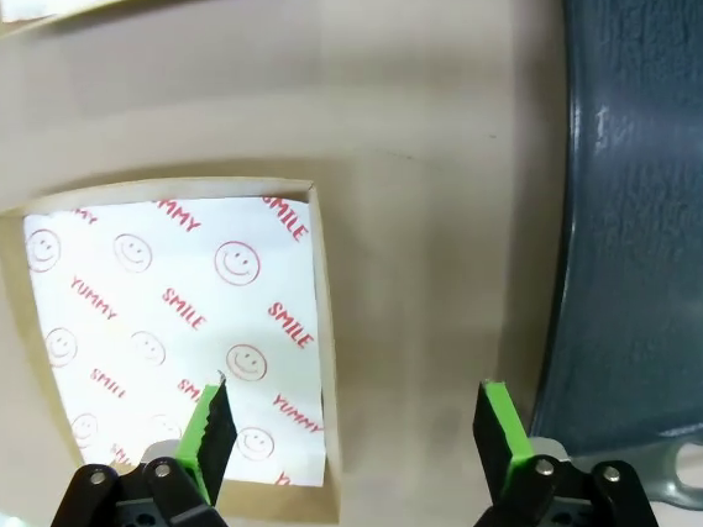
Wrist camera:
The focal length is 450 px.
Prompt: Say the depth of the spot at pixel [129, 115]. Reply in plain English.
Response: I'd estimate 0.146 m.

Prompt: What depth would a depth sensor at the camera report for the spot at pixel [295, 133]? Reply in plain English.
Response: I'd estimate 0.146 m.

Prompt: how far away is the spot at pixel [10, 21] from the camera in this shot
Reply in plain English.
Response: It's 0.114 m away.

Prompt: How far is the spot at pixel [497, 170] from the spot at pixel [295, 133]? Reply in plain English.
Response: Somewhere around 0.070 m.

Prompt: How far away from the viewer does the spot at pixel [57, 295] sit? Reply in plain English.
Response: I'd say 0.174 m.

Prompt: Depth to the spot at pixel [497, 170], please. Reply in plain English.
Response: Roughly 0.146 m.

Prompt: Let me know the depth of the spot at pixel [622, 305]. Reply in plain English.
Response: The depth is 0.154 m.

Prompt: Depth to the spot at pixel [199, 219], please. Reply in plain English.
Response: Looks like 0.157 m.

